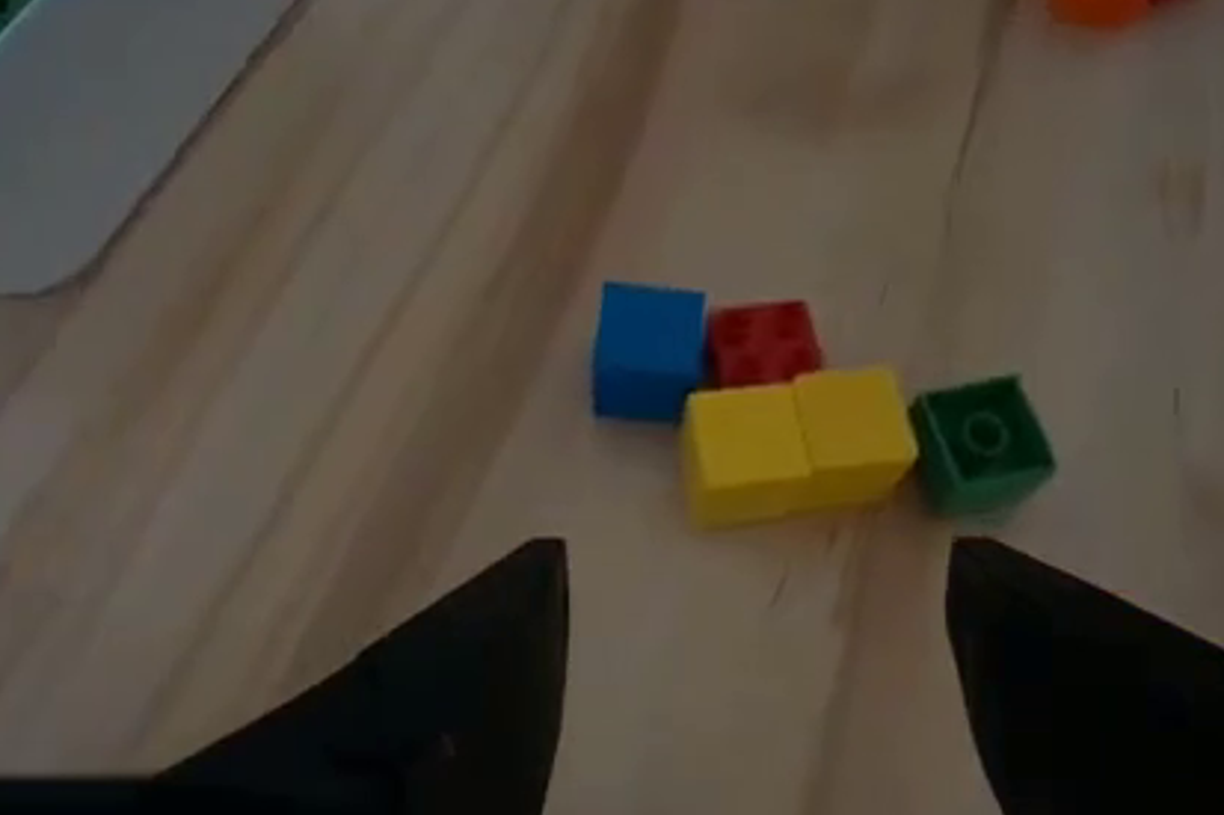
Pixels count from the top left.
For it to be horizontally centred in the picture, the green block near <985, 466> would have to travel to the left.
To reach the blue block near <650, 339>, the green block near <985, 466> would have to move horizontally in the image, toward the left.
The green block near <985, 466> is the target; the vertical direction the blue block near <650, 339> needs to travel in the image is down.
